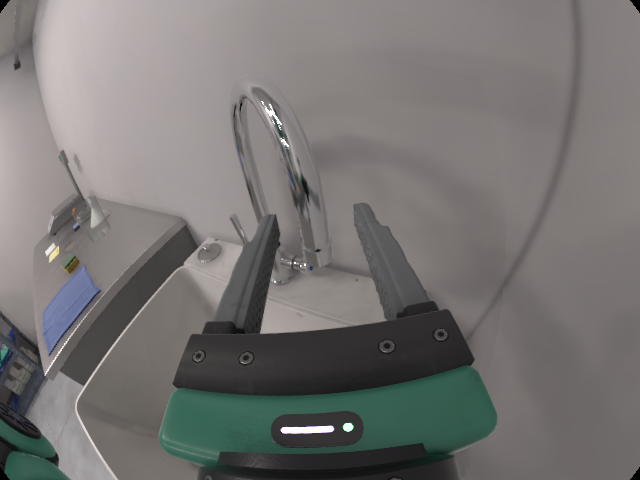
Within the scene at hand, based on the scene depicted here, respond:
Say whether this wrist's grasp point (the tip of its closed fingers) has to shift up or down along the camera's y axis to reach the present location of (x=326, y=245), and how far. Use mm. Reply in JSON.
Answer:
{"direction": "down", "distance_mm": 19}

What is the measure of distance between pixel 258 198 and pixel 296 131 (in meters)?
0.213

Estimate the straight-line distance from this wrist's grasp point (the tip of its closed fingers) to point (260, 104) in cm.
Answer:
9.3

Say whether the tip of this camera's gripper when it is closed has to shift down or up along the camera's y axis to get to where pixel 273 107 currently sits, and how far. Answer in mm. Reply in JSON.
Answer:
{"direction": "up", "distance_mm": 75}

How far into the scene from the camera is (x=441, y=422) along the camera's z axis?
0.110 feet

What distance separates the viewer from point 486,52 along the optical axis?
14.8 cm

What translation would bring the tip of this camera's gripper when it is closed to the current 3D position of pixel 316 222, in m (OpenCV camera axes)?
(0.000, 0.002, 0.003)

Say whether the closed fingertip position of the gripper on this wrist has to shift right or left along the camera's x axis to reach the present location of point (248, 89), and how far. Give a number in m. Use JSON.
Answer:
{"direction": "left", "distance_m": 0.053}

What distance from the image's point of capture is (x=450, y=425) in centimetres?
3.2

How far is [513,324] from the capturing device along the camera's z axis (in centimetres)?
25.1

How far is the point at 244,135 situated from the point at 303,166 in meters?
0.176

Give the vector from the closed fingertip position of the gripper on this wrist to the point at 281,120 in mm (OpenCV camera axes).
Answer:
(-22, -64, -27)

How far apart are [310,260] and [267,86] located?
142 millimetres

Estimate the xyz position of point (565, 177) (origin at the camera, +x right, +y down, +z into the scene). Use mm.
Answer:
(289, -73, 162)

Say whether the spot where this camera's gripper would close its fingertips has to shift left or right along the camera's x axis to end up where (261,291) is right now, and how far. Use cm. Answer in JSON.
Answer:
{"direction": "left", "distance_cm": 2.4}

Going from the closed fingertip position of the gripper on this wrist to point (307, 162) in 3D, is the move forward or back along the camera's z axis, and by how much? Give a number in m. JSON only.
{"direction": "back", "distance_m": 0.018}

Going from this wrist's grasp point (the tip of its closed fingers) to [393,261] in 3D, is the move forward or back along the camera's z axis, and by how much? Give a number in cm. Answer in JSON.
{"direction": "back", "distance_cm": 6.7}

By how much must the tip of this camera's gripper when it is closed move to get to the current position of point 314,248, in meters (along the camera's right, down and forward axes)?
(-0.001, 0.022, 0.018)

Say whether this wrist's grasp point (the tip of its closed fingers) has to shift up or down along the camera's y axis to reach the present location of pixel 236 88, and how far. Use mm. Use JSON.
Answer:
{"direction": "up", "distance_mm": 123}

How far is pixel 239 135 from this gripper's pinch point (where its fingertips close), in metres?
0.186
